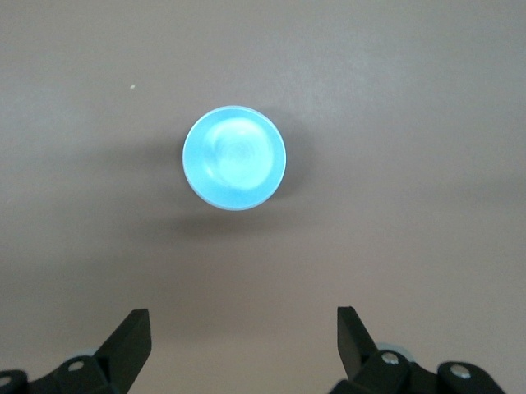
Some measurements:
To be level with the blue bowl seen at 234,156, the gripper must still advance 10.2 inches.
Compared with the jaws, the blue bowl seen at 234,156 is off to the left.
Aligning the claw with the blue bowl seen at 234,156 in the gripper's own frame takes 1.0 inches left and 3.3 inches up.
